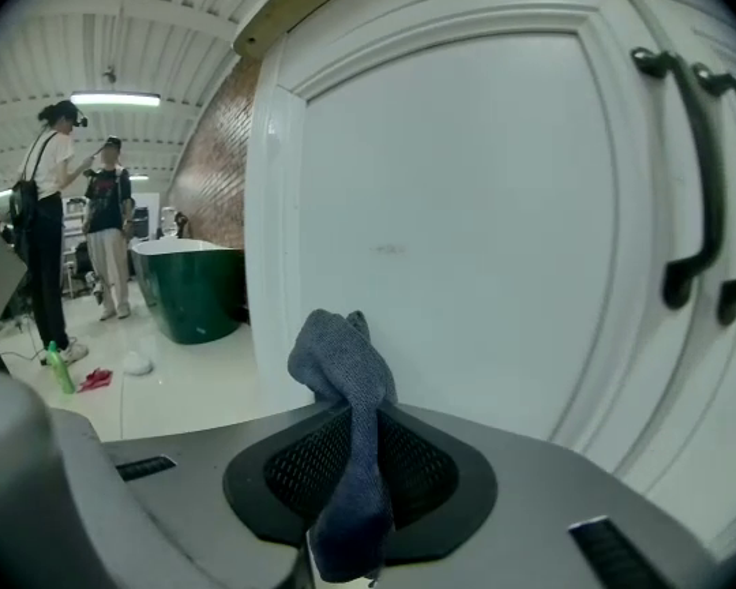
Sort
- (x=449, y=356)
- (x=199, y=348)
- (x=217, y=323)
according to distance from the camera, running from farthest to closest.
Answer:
(x=217, y=323) > (x=199, y=348) > (x=449, y=356)

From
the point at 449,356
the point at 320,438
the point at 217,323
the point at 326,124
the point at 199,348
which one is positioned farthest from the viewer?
the point at 217,323

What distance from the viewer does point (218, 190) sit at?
1.445 meters

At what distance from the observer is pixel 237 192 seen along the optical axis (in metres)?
1.224

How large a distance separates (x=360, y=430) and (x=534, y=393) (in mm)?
92

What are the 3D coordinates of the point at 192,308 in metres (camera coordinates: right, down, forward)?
(-0.981, 0.080, 0.944)

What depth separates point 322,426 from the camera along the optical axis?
0.075m

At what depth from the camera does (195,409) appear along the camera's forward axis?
526 millimetres

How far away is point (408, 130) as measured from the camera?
0.097m

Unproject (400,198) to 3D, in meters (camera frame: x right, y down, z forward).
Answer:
(0.018, -0.054, 0.109)

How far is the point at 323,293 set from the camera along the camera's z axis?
6.12 inches

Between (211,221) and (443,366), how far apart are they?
2.268 metres

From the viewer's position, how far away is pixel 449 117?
0.084 m

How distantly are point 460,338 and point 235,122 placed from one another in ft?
6.921

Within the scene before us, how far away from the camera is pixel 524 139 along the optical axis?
0.220 feet

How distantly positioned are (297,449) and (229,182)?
1.863 metres

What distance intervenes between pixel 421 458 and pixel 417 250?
9.7cm

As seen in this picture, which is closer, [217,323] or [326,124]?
[326,124]

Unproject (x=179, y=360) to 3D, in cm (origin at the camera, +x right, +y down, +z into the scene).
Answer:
(-95.5, 33.5, 79.3)

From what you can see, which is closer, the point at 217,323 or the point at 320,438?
the point at 320,438

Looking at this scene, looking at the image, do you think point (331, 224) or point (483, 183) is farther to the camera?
point (331, 224)

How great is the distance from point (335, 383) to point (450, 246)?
0.093m

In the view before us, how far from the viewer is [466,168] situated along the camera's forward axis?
86mm
